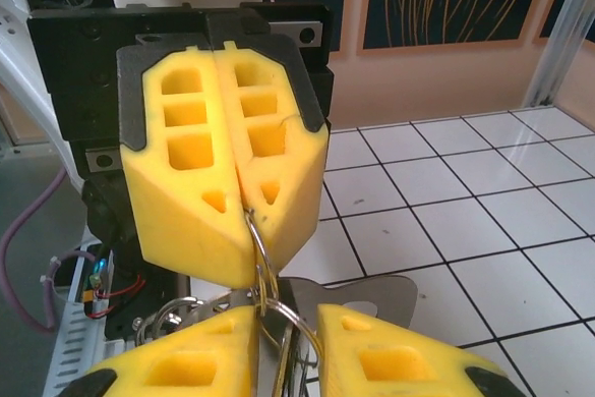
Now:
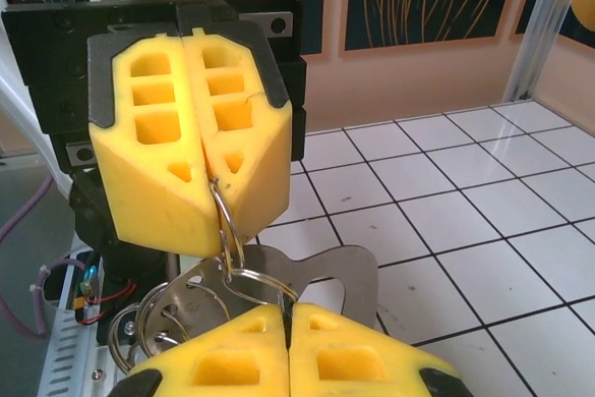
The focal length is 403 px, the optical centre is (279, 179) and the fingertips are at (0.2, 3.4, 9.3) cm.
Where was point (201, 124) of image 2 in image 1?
[235, 149]
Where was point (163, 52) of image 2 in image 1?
[194, 67]
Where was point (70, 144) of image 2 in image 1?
[90, 150]
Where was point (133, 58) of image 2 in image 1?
[164, 74]
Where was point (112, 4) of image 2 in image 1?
[140, 12]
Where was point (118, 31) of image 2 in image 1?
[147, 42]
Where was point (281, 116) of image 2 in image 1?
[317, 141]
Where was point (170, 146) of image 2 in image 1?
[203, 172]
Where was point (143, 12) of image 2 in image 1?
[172, 21]
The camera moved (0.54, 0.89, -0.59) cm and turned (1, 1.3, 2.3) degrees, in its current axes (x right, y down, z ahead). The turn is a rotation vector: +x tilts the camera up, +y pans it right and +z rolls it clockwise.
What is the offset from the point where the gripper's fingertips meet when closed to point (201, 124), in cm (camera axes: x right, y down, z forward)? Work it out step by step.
Match in image 1: (235, 149)
Lens distortion: small
Corrected for the turn = (235, 149) rotated by (-1, -1.3, -2.3) degrees = (225, 158)
Parallax in y = 158 - 124 = 34 px
Pixels from centre = 158 - 179 = -21 px
Depth = (focal length × move down - pixels from centre × move ahead) / parallax = (403 × 0.89 - (-21) × (-0.59)) / 34 = (358.67 - 12.39) / 34 = 346.28 / 34 = 10.2 cm
Right of the camera = (x - centre x) × depth / focal length = (201 - 279) × 10.2 / 403 = -2.0 cm
Down from the camera = (y - centre y) × depth / focal length = (124 - 179) × 10.2 / 403 = -1.4 cm
Offset = (right, down, depth) - fingertips = (-2.0, -1.4, 10.2) - (0.2, 3.4, 9.3) = (-2.2, -4.8, 0.9) cm
Would closing now pinch that exact spot? no
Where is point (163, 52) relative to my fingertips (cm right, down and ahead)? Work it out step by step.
Match in image 1: (194, 67)
Lens distortion: small
Corrected for the turn = (194, 67) rotated by (-1, -1.3, -2.3) degrees = (181, 78)
Parallax in y = 78 - 52 = 26 px
Pixels from centre = 78 - 179 = -101 px
Depth = (focal length × move down - pixels from centre × move ahead) / parallax = (403 × 0.89 - (-101) × (-0.59)) / 26 = (358.67 - 59.59) / 26 = 299.08 / 26 = 11.5 cm
Right of the camera = (x - centre x) × depth / focal length = (163 - 279) × 11.5 / 403 = -3.3 cm
Down from the camera = (y - centre y) × depth / focal length = (52 - 179) × 11.5 / 403 = -3.6 cm
Offset = (right, down, depth) - fingertips = (-3.3, -3.6, 11.5) - (0.2, 3.4, 9.3) = (-3.5, -7.0, 2.2) cm
Would closing now pinch that exact spot? no
